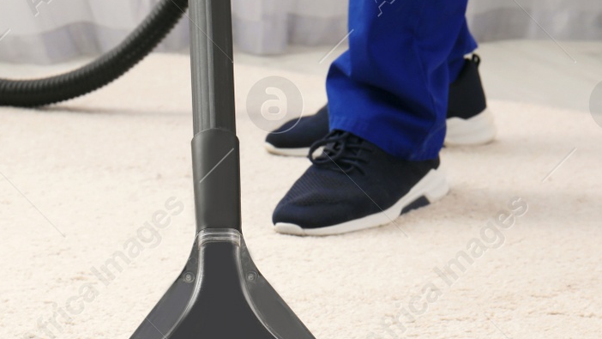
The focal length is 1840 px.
Distance from the black vacuum nozzle seen at x=219, y=336 to the white shoe sole seen at x=454, y=134?
A. 1.52 m B. 0.74 m
B. 0.74 m
Say which is nearer to the lens: the black vacuum nozzle seen at x=219, y=336 or the navy sneaker seen at x=458, y=117.
A. the navy sneaker B. the black vacuum nozzle
B. the black vacuum nozzle
i need the depth for pixel x=95, y=83
A. 2.29 m B. 8.55 m C. 4.42 m D. 16.51 m
A. 2.29 m
